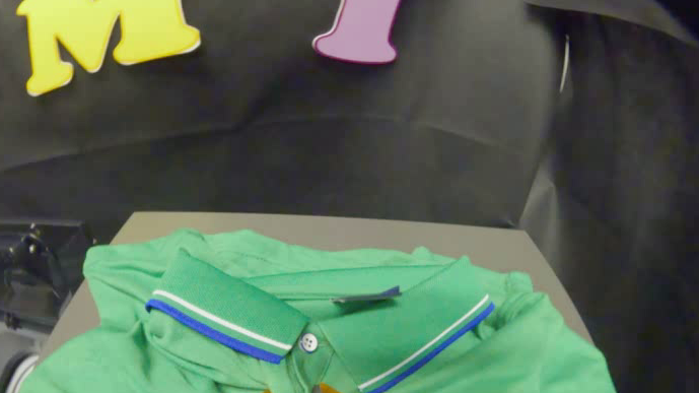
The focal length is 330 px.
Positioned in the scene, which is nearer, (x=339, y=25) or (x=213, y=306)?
(x=213, y=306)

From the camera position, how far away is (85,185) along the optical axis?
20.59 inches

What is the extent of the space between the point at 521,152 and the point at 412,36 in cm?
29.0

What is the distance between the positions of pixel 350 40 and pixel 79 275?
0.534 meters

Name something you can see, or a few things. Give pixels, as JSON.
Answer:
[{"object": "small pale button", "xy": [308, 341]}, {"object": "polo shirt", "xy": [134, 392]}]

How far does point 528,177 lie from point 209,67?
1.925 ft

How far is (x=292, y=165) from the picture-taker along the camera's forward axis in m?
0.583

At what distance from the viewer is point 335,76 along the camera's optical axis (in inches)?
19.77

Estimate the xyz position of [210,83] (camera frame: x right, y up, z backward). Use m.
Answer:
(-0.216, 0.226, -0.478)

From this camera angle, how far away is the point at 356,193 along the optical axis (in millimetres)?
617

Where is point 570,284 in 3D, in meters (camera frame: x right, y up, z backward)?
(0.393, -0.144, -0.453)

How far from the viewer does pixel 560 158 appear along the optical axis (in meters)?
0.473

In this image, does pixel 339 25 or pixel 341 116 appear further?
pixel 341 116

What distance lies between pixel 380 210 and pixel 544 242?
0.324 m

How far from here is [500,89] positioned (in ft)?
1.573

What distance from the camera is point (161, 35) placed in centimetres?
40.4

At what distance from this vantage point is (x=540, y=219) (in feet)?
1.718

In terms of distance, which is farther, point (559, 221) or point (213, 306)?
point (559, 221)
